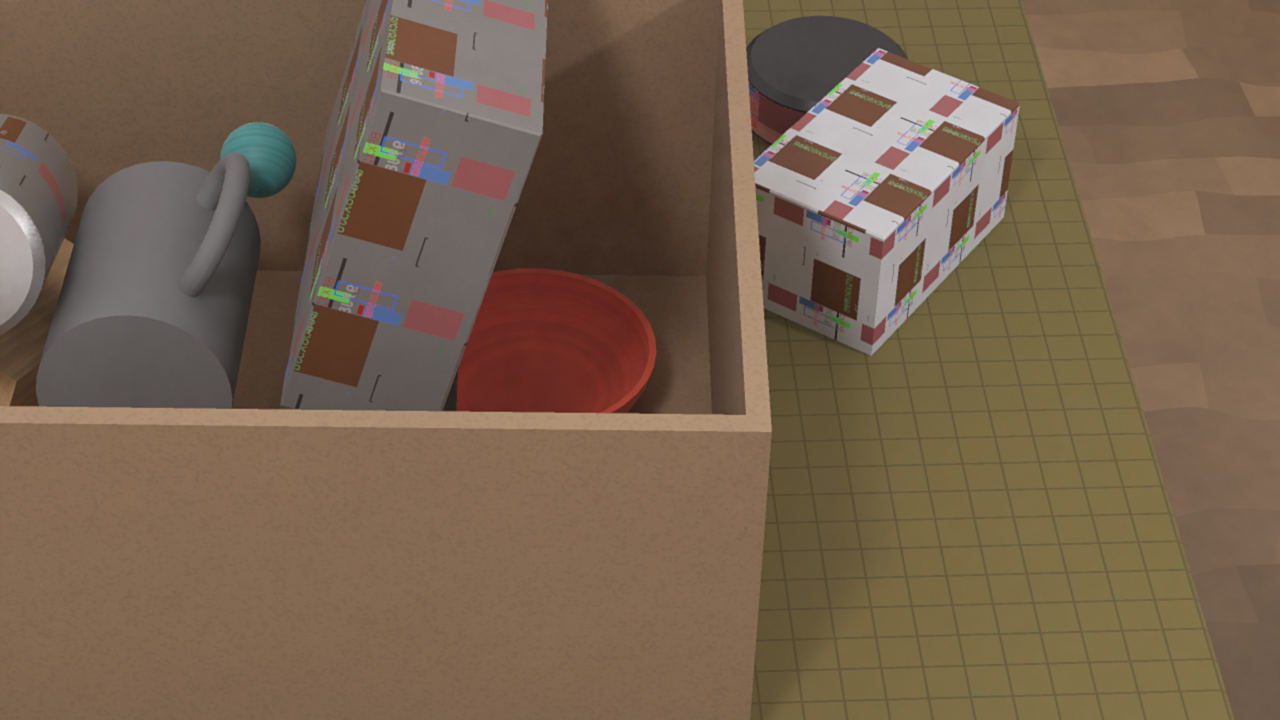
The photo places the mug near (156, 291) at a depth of 104.8 centimeters.
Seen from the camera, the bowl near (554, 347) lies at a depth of 123.3 centimeters.
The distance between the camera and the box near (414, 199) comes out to 98.0 centimeters.
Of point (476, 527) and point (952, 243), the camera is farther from point (952, 243).
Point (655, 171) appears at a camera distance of 124.4 centimeters.
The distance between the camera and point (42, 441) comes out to 95.5 centimeters.
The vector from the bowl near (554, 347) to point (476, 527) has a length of 25.7 centimeters.
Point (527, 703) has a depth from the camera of 104.8 centimeters.
